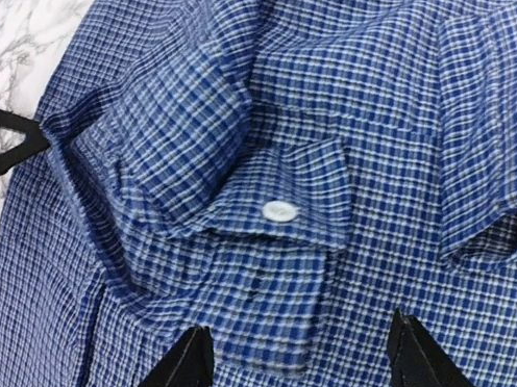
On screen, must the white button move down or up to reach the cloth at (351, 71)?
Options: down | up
up

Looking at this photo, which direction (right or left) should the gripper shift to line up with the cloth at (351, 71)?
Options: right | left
right

